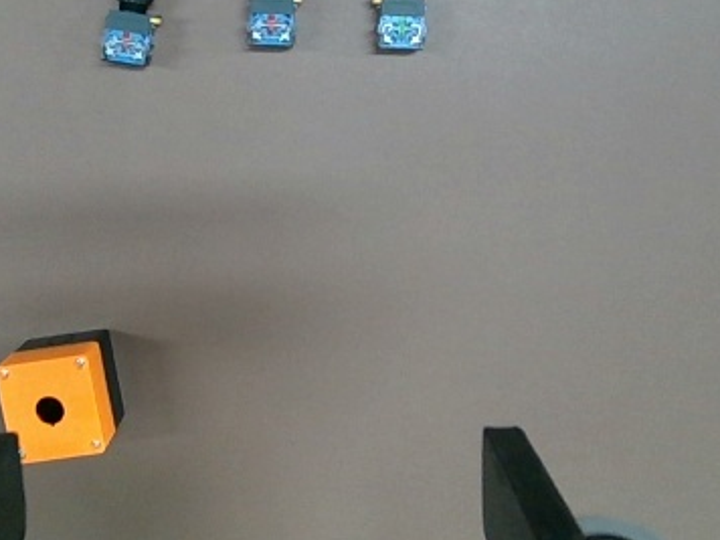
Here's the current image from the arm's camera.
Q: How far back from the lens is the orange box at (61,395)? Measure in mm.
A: 581 millimetres.
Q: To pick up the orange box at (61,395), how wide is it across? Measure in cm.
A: 9 centimetres.
